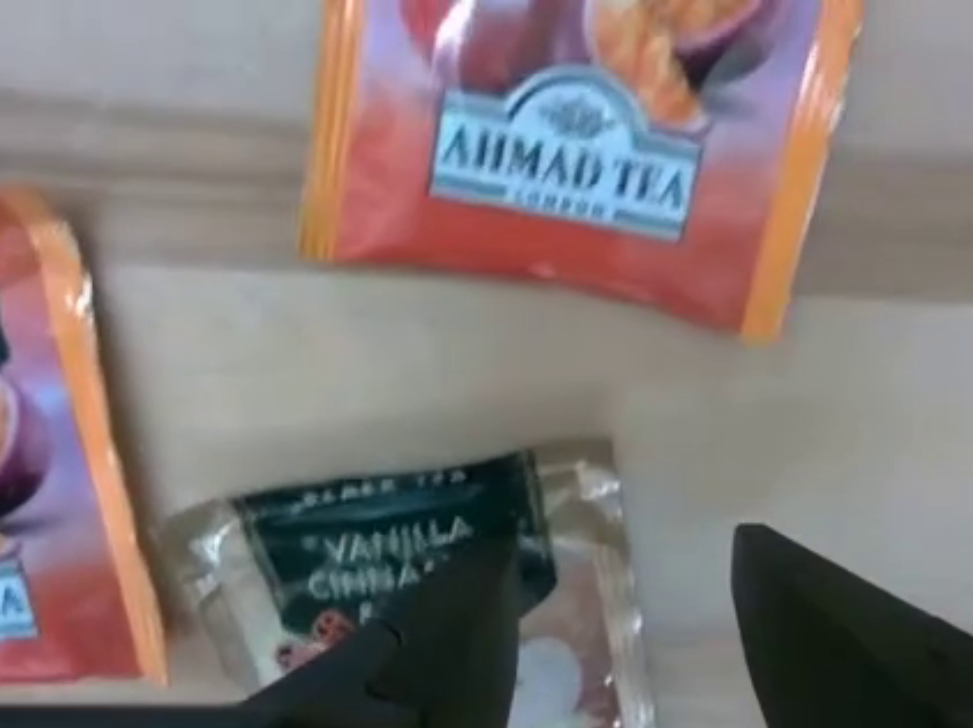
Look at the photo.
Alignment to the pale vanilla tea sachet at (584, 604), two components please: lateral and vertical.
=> Left 0.6 cm; down 1.2 cm
